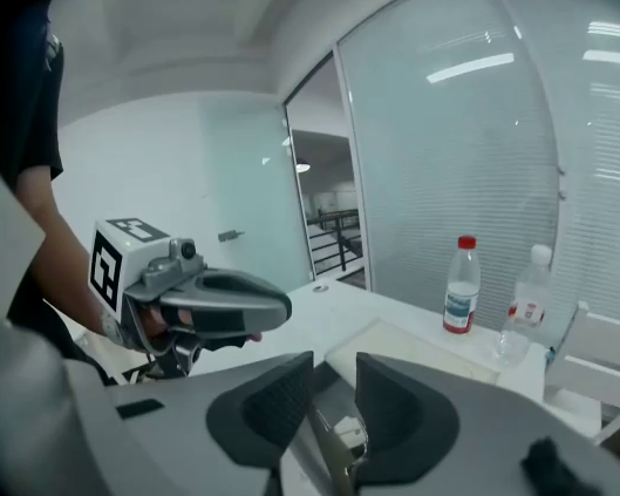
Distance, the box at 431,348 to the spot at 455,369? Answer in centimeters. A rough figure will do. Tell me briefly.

The distance is about 5 cm.

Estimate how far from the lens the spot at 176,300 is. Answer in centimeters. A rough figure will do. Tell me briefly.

12 cm.

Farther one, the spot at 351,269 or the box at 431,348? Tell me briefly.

The spot at 351,269 is the farther one.

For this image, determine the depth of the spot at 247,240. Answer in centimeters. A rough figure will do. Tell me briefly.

Roughly 173 cm from the viewpoint.

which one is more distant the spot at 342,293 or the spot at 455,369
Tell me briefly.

Looks like the spot at 342,293.

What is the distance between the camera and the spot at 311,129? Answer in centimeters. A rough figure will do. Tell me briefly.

I'd say 215 cm.

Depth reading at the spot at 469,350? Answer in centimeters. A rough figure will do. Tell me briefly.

I'd say 24 cm.

